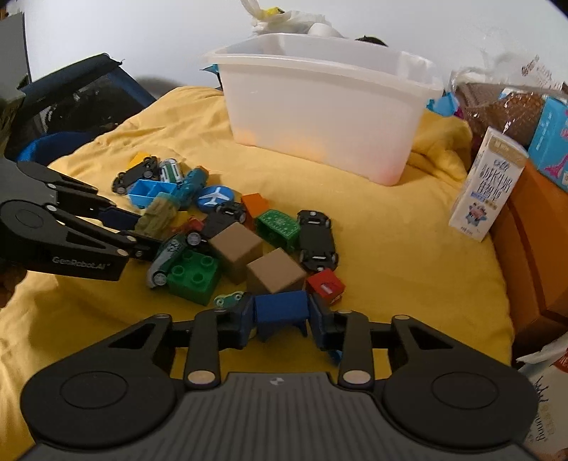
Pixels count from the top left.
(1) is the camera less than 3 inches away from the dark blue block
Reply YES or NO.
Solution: NO
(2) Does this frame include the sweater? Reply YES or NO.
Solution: NO
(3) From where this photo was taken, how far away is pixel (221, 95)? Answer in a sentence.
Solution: The camera is 18.5 inches from pixel (221, 95).
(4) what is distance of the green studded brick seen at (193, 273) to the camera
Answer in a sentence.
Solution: The camera is 6.8 inches from the green studded brick seen at (193, 273).
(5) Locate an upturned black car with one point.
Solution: (315, 239)
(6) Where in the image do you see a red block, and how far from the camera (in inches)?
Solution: (325, 285), 6.8 inches
